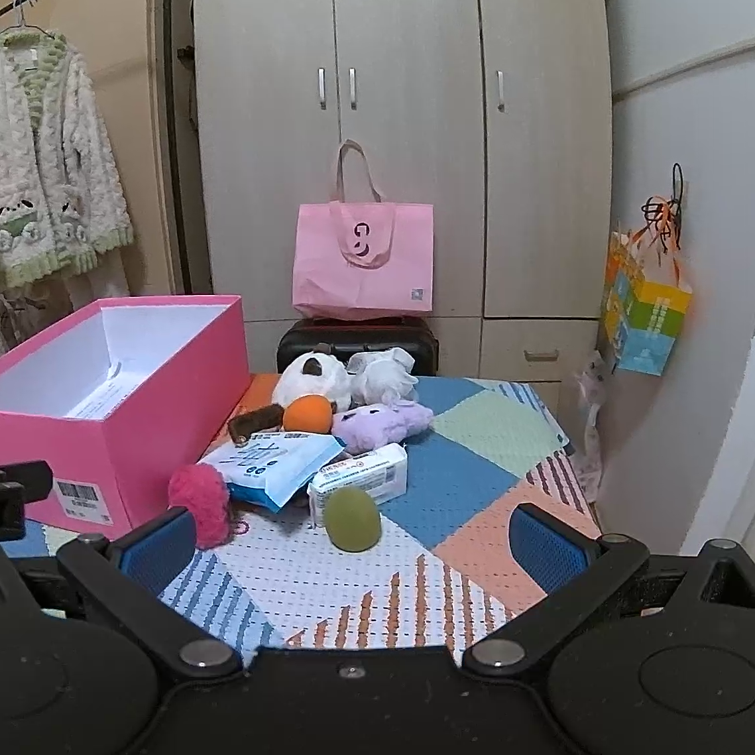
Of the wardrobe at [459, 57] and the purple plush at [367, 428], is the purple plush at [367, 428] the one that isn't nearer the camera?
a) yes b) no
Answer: b) no
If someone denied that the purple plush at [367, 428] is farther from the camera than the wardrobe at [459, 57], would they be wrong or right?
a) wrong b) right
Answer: b) right
